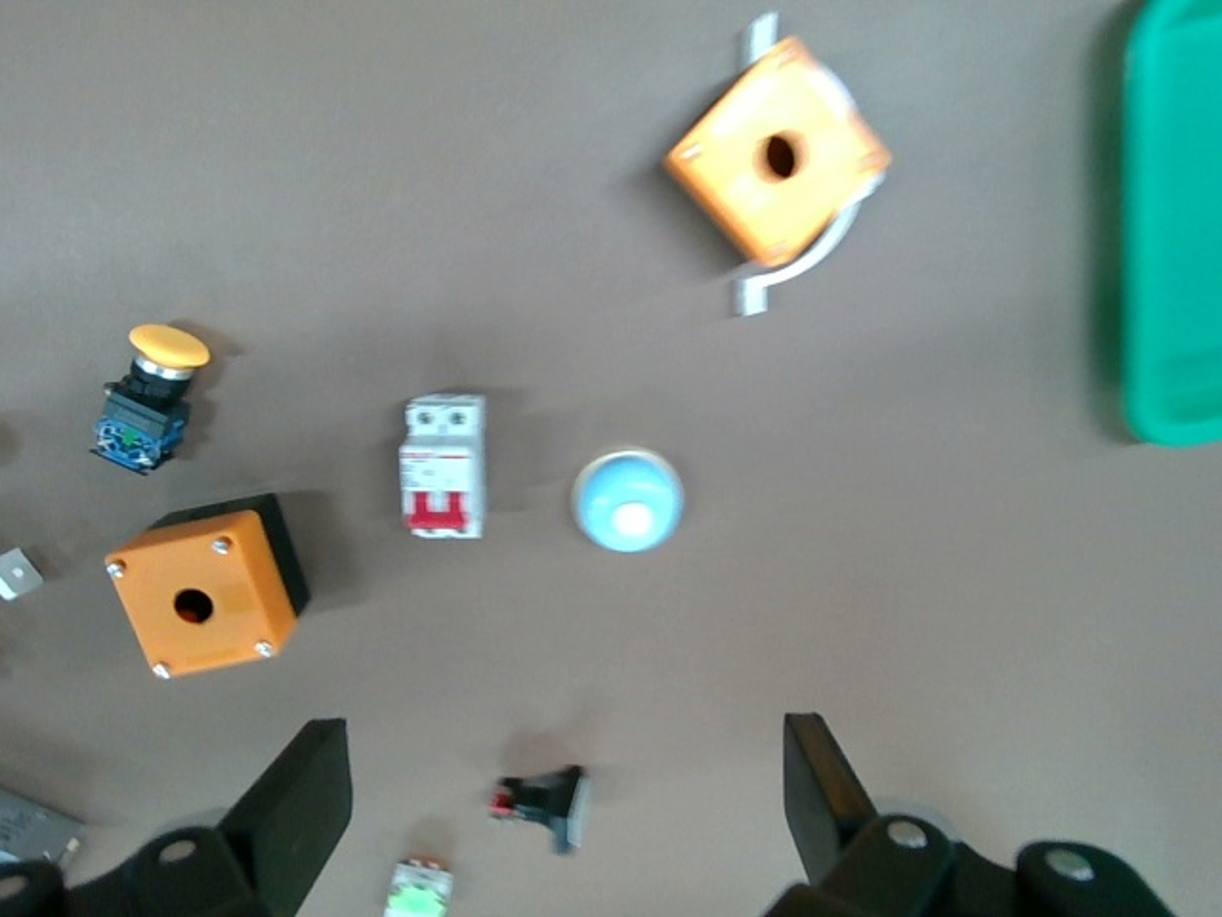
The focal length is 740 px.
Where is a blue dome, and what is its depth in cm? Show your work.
Pixel: (631, 495)
Opposite edges: (573, 501), (682, 501)
Apparent span = 682 − 573 = 109 px
Physical span ≈ 6.5 cm
Depth = focal length × physical span / apparent span = 740 × 6.5 / 109 = 44.1 cm
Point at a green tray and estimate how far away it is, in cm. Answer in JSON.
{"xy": [1173, 86], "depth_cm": 41.6}
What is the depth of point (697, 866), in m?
0.563
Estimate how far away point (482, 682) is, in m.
0.503
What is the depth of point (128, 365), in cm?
42.6
